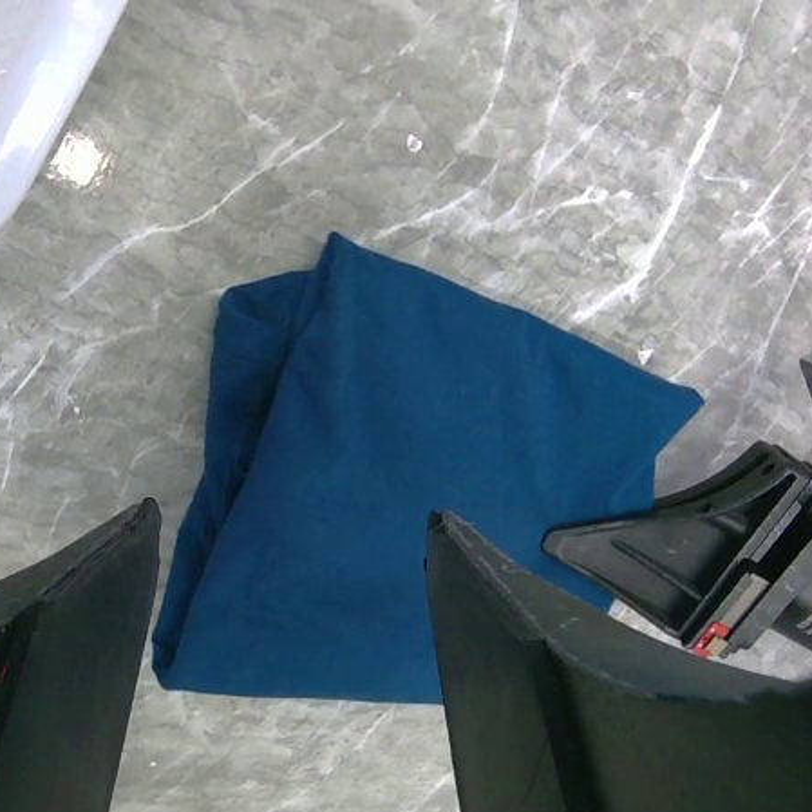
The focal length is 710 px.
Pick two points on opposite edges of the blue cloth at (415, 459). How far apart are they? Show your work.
True span ≈ 21.6 cm
Endpoints: (318, 696), (482, 299)
Span in the image = √((482 − 318)² + (696 − 299)²) = 430 px
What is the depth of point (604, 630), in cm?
8.5
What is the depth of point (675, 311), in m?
0.38
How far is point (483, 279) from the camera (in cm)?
33.2
